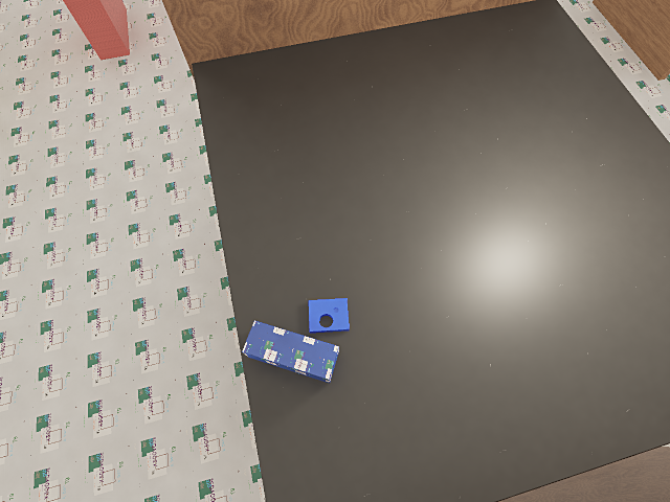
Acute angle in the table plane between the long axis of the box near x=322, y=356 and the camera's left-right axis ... 17°
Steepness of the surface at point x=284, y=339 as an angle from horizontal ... 0°
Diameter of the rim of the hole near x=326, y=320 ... 3 cm
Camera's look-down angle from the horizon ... 66°
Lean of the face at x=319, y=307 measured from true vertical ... 90°
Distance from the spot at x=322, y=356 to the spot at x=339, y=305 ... 12 cm
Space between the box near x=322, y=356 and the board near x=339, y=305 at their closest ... 2 cm
